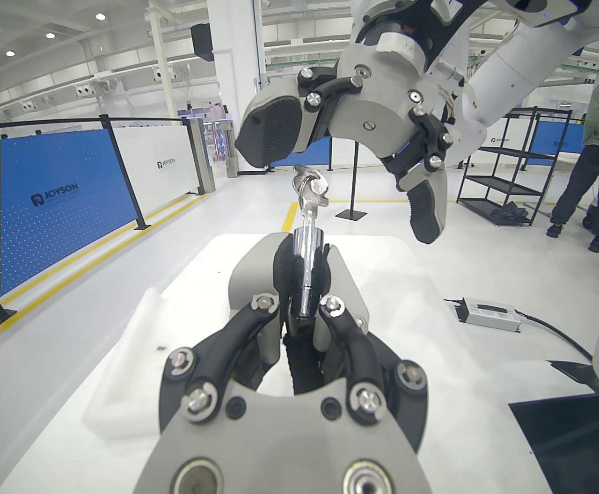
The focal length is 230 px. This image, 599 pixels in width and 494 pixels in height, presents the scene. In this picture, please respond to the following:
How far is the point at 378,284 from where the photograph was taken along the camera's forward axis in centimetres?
49.2

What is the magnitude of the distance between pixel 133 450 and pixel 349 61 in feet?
1.412

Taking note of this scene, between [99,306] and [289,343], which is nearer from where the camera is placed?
[289,343]

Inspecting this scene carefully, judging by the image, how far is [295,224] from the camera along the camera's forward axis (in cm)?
242.5

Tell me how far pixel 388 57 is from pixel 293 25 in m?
6.741

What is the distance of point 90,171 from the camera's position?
77.31 inches

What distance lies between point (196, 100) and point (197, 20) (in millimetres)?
1404

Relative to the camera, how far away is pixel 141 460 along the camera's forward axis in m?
0.231

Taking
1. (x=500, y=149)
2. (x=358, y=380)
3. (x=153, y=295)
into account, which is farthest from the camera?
(x=500, y=149)

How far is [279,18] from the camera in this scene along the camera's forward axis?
436.3 cm

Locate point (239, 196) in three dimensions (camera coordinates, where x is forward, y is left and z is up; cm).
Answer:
(363.6, 76.8, 89.1)

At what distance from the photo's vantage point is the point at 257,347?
0.087 metres

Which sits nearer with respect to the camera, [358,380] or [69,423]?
[358,380]

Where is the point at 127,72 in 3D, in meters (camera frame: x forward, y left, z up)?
(4.301, 3.284, 3.693)

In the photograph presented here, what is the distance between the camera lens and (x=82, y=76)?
13.677 feet

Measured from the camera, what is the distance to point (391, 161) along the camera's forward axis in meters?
0.168

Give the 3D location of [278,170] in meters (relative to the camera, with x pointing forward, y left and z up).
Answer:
(5.284, 0.188, 1.916)

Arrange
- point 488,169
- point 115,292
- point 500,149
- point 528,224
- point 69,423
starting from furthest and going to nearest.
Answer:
point 488,169 > point 500,149 > point 528,224 > point 115,292 > point 69,423

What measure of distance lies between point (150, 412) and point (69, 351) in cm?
135.8

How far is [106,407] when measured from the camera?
251 mm

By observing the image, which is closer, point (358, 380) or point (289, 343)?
point (358, 380)

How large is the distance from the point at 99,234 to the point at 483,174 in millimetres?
5693

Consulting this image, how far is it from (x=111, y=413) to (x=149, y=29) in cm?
648.0
